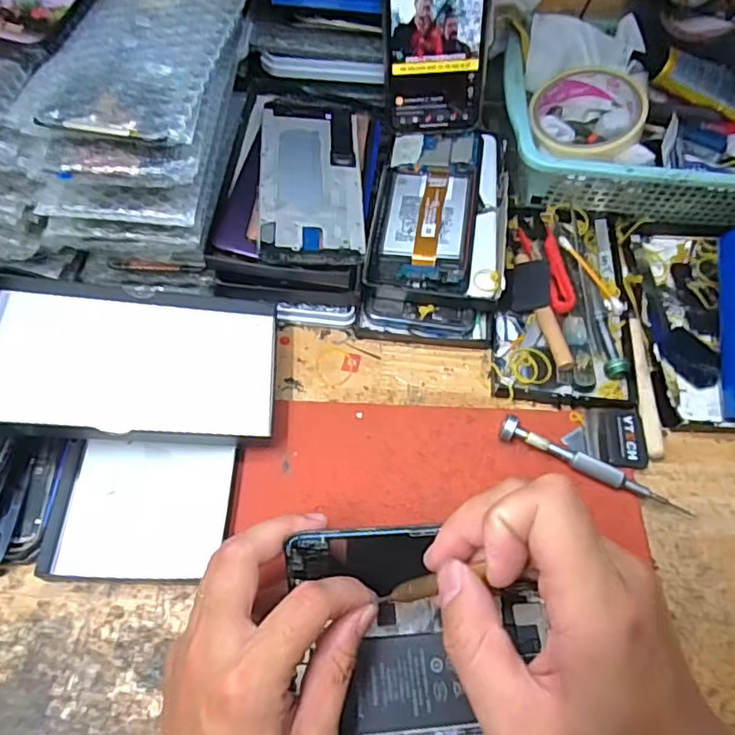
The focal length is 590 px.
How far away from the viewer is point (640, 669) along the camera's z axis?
0.630 ft

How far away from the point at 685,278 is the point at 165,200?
38.5 centimetres

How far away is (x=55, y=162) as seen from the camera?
311 millimetres

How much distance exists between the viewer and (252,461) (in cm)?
37.4

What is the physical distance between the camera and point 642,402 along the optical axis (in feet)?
1.32

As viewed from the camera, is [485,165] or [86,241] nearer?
[86,241]

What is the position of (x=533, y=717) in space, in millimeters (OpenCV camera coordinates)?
(57, 120, 202)

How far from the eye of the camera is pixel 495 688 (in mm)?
208

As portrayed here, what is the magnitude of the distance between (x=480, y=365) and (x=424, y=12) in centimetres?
24.9

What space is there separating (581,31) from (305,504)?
1.426 feet

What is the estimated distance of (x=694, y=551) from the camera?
0.36 metres

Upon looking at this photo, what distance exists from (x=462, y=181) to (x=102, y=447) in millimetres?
320

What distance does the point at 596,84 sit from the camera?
1.585 ft

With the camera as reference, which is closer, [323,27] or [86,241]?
[86,241]

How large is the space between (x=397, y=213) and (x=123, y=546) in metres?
0.29

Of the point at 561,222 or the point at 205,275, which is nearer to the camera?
the point at 205,275

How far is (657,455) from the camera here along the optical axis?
1.279 ft

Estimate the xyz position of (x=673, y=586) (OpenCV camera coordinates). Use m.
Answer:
(0.184, 0.132, 0.355)

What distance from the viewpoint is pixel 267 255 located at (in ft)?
1.25

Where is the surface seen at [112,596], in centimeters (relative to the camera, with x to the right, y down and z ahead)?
(-14.5, 13.0, 33.6)

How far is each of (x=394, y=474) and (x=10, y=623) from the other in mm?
232

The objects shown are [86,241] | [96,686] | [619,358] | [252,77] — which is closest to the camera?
[96,686]

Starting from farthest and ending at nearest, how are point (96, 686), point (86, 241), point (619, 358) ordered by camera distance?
point (619, 358) → point (86, 241) → point (96, 686)
